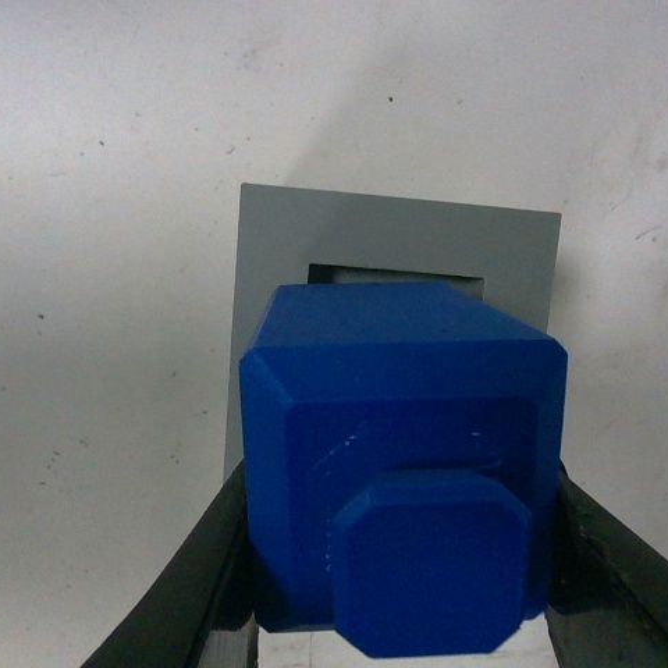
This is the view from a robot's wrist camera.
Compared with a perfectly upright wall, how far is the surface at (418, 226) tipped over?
88°
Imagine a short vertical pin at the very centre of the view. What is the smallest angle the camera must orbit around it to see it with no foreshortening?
82°
